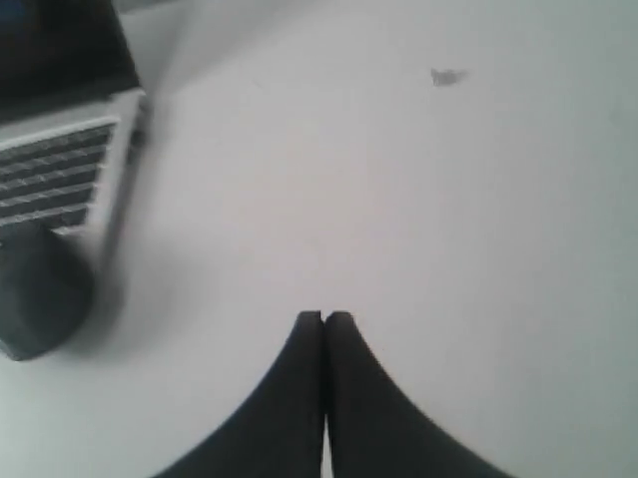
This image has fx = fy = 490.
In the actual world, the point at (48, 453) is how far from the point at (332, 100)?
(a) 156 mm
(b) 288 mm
b
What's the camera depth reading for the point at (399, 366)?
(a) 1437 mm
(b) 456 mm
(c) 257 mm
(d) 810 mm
c
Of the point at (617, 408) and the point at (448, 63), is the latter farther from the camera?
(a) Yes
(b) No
a
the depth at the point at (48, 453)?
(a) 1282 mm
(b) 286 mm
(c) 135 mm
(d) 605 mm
b
